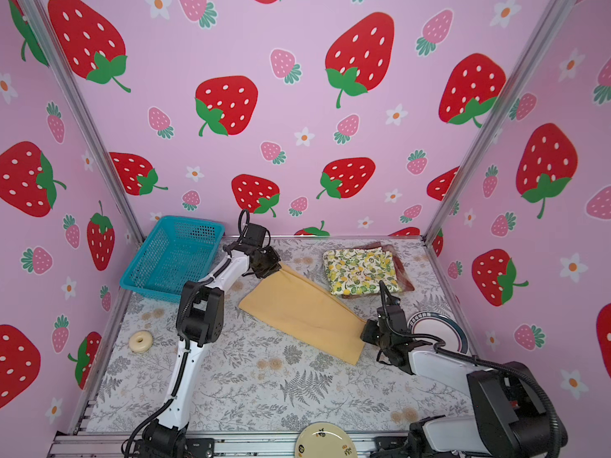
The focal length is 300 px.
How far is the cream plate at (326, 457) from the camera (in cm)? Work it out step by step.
Opposite edges: (294, 457), (358, 457)
Real size ~ 15.7 cm
Size in pixels = 358 - 294 = 64 px
Depth = focal length * real size / size in pixels = 300 * 15.7 / 64 = 73.6 cm
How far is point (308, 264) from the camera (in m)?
1.162
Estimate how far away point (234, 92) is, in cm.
85.8
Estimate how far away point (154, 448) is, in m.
0.658
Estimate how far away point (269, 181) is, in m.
1.080
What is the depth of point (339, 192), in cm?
112.0
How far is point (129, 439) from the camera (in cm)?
69.3
